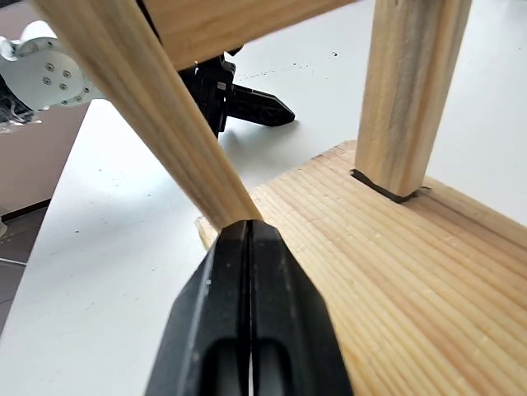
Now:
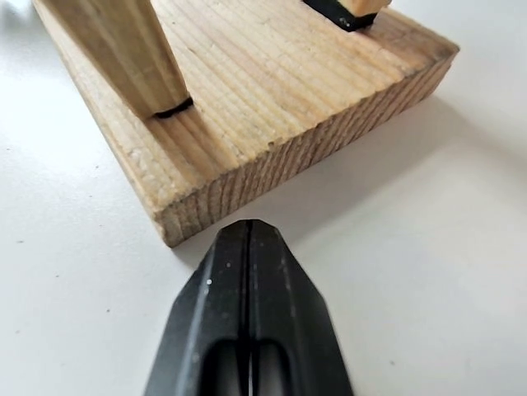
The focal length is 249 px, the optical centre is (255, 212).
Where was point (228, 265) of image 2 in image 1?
on the gripper
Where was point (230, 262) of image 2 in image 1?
on the gripper
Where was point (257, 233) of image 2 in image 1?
on the gripper
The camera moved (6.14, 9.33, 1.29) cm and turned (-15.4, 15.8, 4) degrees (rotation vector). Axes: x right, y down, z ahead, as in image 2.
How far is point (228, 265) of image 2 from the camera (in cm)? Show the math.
Same point in image 1: it moves with the camera, so can't triangulate
Depth ≈ 7.2 cm
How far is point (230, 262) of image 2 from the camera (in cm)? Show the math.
Same point in image 1: it moves with the camera, so can't triangulate
Depth ≈ 7.3 cm
